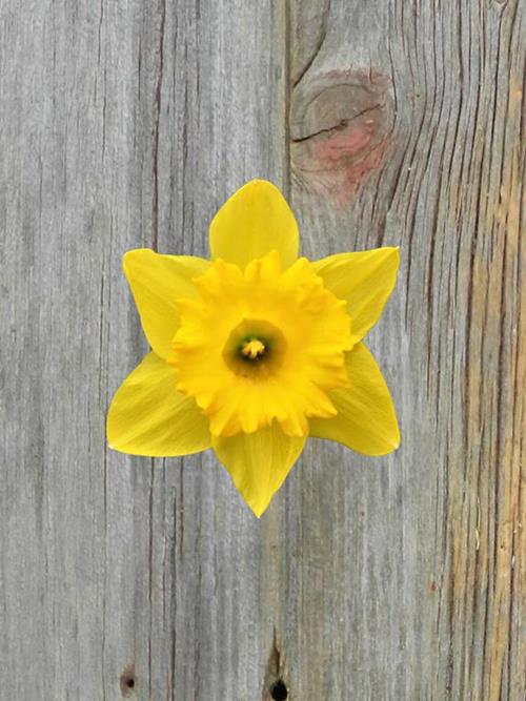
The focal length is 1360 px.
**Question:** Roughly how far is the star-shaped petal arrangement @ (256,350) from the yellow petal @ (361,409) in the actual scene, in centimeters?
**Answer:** Roughly 3.4 cm.

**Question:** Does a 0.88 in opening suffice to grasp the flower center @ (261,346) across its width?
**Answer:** No.

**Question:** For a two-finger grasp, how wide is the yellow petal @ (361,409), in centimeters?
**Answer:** Roughly 3.1 cm.

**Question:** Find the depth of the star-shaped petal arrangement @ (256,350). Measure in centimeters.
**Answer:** Roughly 38.5 cm.

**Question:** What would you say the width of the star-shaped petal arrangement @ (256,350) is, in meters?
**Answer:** Roughly 0.082 m.

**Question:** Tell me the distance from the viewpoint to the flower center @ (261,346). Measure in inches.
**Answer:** Roughly 15.1 in.

